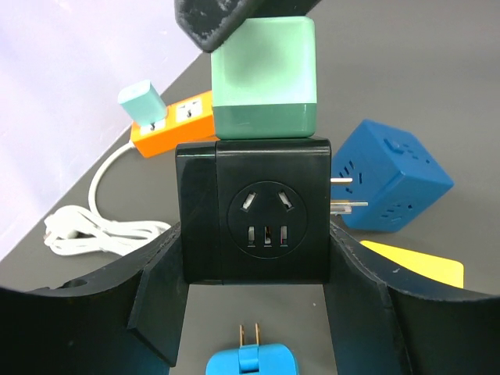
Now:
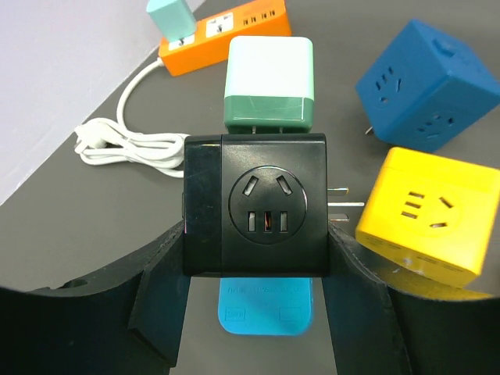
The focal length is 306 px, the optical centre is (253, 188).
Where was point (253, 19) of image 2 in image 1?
hidden
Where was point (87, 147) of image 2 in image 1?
[58, 238]
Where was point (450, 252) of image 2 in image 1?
hidden
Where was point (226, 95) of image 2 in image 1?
moved
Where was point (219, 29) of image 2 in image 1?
[188, 114]
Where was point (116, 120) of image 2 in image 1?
[88, 207]
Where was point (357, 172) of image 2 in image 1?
hidden
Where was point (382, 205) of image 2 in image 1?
hidden
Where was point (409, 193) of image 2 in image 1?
hidden
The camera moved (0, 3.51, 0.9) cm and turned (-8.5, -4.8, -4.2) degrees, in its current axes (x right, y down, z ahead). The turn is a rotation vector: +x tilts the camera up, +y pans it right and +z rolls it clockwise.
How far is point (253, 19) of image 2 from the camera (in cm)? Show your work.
In image 1: hidden, so can't triangulate
Estimated depth: about 34.1 cm
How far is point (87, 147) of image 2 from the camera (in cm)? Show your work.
In image 1: (58, 238)
Lens distortion: small
With the camera's turn undone = (58, 238) rotated by (8.5, 4.8, 4.2) degrees = (93, 178)
Parallax in y = 178 - 147 = 31 px
Pixels from centre = 178 - 188 = -10 px
Depth = (focal length * move down - pixels from centre * move ahead) / parallax = (306 * 3.51 - (-10) * 0.9) / 31 = (1074.06 - (-9)) / 31 = 1083.06 / 31 = 34.9 cm
